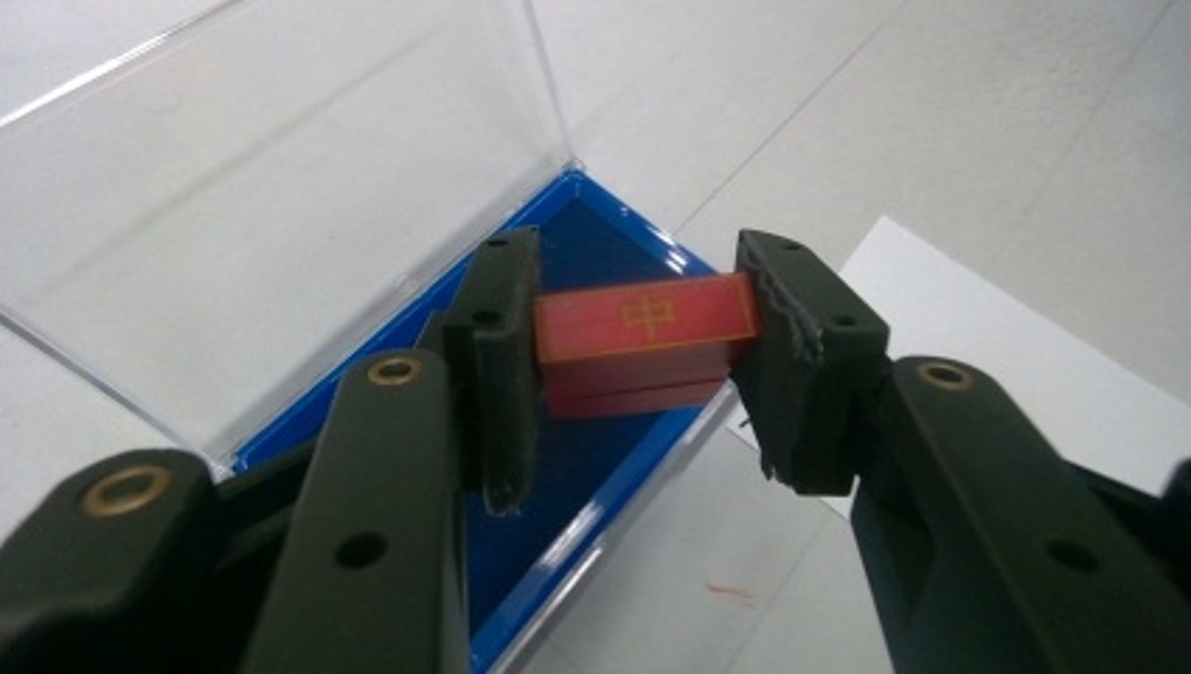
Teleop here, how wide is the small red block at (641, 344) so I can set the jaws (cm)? Roughly 3.5cm
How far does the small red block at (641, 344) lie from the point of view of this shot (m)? Roughly 0.097m
